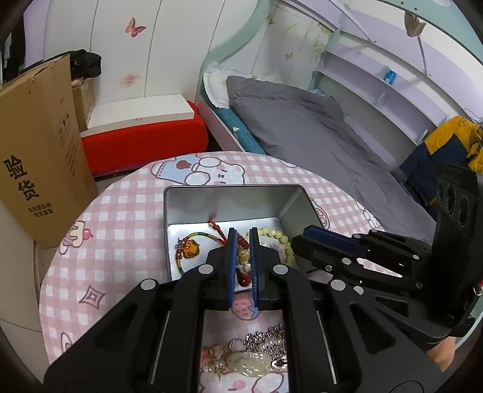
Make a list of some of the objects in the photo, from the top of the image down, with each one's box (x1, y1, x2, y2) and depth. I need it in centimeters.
- white pillow: [203, 62, 283, 109], 108.6 cm
- gray blanket: [227, 76, 435, 244], 96.6 cm
- white board: [81, 95, 194, 137], 84.1 cm
- red stool: [82, 102, 208, 177], 82.7 cm
- silver metal box: [164, 185, 322, 280], 21.8 cm

